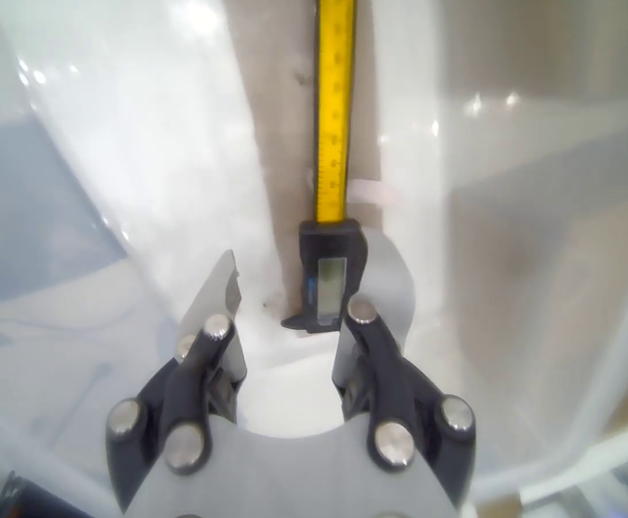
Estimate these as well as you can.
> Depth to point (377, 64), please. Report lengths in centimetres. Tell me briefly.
Roughly 11.9 centimetres.
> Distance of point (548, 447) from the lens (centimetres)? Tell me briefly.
12.3 centimetres or so.
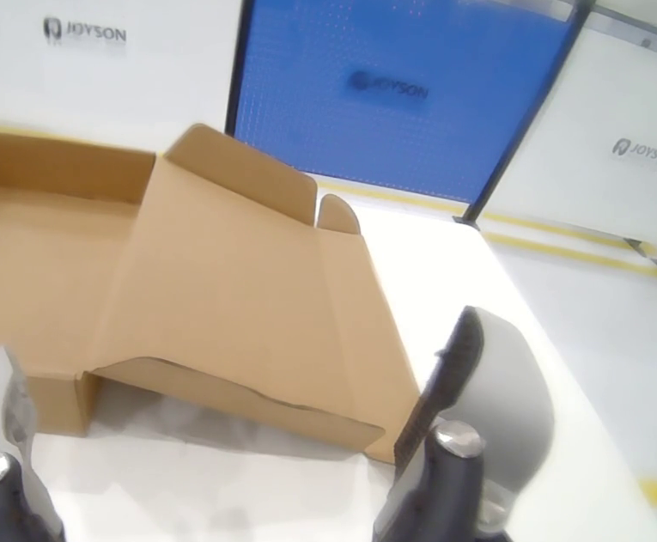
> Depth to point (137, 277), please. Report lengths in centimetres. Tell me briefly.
Roughly 29.2 centimetres.
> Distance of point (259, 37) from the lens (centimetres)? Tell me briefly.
205.2 centimetres or so.
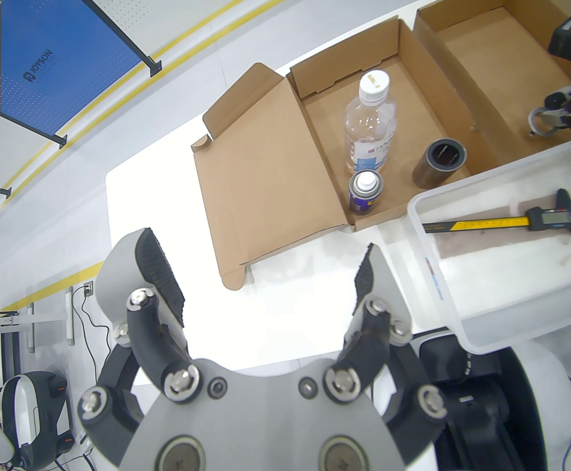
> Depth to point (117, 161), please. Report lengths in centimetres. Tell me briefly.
Roughly 184.1 centimetres.
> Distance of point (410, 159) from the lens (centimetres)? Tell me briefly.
36.0 centimetres or so.
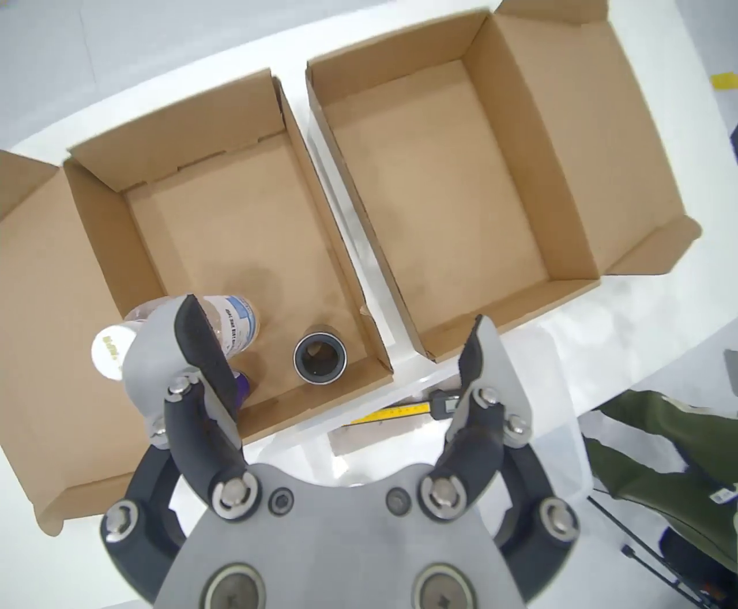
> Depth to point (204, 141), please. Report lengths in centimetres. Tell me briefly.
Roughly 28.0 centimetres.
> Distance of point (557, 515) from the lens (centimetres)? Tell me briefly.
6.7 centimetres or so.
